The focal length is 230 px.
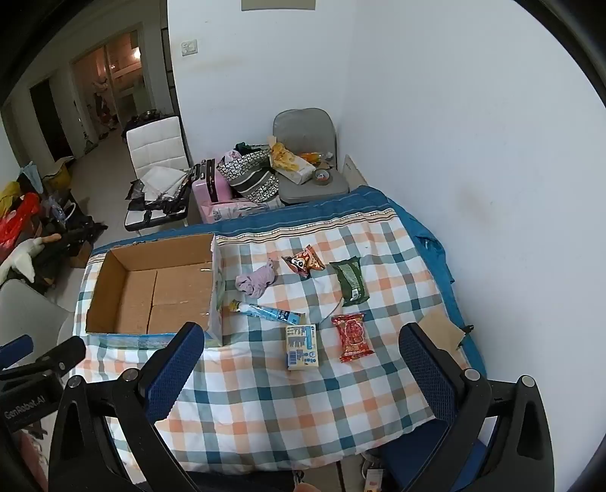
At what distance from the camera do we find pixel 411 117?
0.636 meters

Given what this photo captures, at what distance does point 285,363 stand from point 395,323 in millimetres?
286

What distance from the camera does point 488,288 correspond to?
451 mm

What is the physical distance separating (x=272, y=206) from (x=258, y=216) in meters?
0.621

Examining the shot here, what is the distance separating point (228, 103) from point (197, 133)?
0.277m

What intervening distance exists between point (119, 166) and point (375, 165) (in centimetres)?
306.8

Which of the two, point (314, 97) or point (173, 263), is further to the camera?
point (314, 97)

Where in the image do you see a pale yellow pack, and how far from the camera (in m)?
(302, 346), 0.442 m

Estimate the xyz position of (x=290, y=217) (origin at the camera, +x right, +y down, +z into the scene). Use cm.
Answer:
(-3.3, -11.8, 70.0)

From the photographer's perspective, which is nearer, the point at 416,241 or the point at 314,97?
the point at 416,241

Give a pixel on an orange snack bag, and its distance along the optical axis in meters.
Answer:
(305, 261), 0.564 meters

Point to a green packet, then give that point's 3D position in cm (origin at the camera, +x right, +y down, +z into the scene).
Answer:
(350,281), at (11.6, 5.7, 53.9)

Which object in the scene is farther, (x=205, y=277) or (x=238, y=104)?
(x=238, y=104)

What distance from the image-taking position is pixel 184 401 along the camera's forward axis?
1.224 feet

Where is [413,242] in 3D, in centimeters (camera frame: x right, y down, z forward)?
(32.9, -4.1, 62.8)

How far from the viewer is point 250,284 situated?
0.533 m

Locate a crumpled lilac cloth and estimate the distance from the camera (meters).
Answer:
(256, 281), 0.545 meters

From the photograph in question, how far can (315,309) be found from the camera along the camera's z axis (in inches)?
21.13

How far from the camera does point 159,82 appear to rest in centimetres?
242.3

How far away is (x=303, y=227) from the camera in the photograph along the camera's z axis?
67.3 centimetres

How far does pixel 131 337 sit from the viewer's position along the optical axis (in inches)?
14.14

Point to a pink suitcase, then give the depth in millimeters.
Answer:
(210,186), 1211 millimeters

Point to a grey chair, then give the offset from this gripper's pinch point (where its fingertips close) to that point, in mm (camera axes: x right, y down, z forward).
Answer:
(307, 124), offset (37, -838, 1126)
